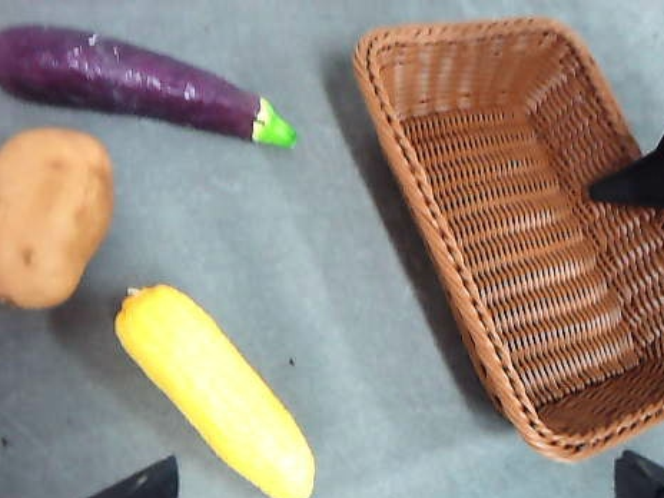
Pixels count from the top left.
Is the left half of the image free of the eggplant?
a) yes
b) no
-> b)
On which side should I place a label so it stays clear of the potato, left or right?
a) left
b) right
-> b)
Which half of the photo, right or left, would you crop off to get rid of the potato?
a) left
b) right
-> a)
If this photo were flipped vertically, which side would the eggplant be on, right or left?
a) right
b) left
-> b)
